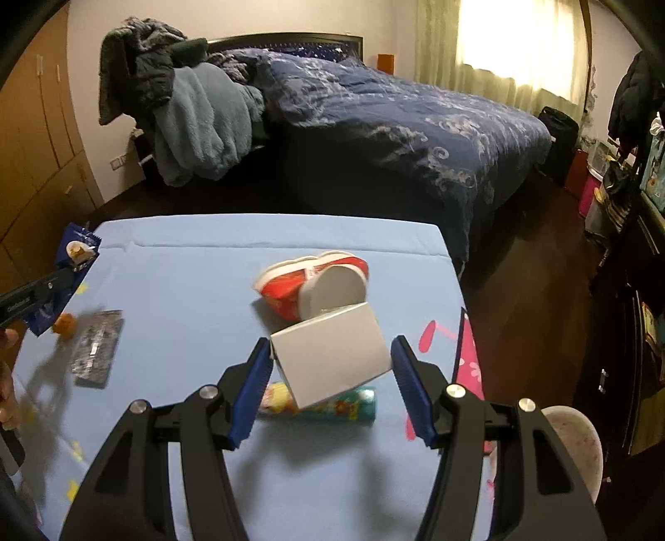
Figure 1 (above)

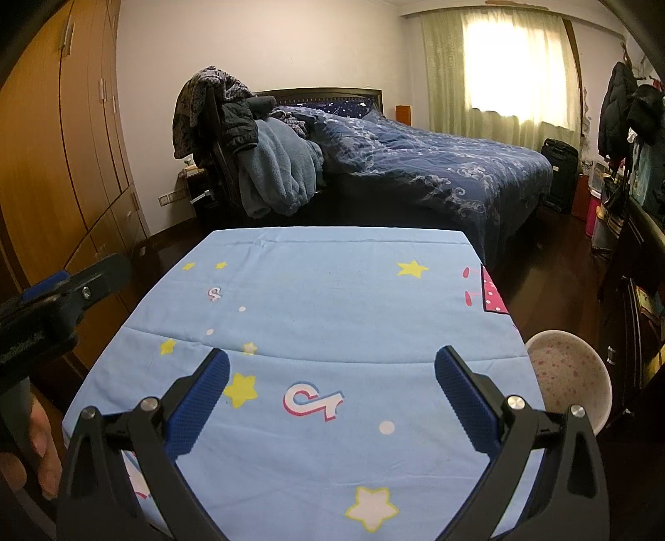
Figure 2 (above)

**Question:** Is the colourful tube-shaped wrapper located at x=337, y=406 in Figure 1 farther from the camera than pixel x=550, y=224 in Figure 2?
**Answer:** No

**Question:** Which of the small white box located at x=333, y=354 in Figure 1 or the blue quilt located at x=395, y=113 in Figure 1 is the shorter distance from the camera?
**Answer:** small white box

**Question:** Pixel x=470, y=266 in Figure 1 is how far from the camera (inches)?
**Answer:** 37

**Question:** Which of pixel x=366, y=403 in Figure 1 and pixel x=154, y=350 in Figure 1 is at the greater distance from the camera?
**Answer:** pixel x=154, y=350 in Figure 1

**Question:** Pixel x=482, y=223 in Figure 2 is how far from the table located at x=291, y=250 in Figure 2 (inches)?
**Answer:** 20

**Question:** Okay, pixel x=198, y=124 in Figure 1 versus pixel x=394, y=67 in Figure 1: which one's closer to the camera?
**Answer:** pixel x=198, y=124 in Figure 1

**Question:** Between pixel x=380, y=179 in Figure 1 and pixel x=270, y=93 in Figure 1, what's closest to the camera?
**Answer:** pixel x=380, y=179 in Figure 1

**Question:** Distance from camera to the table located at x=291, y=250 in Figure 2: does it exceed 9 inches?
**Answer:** Yes

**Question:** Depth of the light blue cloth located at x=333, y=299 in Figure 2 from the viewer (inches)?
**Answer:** 13

